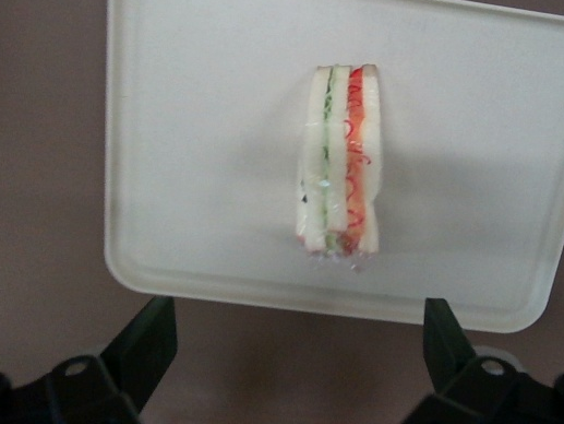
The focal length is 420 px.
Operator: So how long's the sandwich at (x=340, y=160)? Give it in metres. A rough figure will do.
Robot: Approximately 0.13 metres.
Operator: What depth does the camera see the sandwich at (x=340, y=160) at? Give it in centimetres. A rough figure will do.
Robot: Close to 27 centimetres.
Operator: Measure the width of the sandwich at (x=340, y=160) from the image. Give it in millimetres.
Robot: Probably around 54 millimetres.
